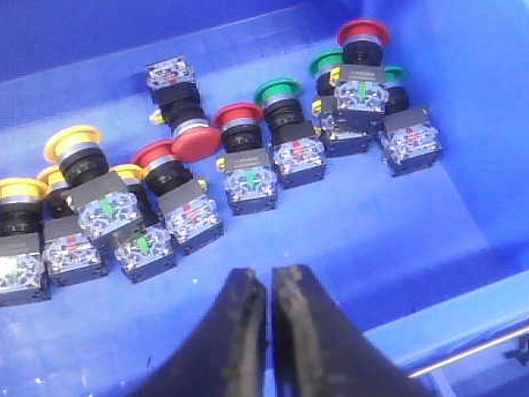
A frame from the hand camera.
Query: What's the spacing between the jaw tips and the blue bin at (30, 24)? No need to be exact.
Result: 37 cm
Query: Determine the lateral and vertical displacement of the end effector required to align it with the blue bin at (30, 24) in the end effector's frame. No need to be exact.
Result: left by 16 cm, up by 3 cm
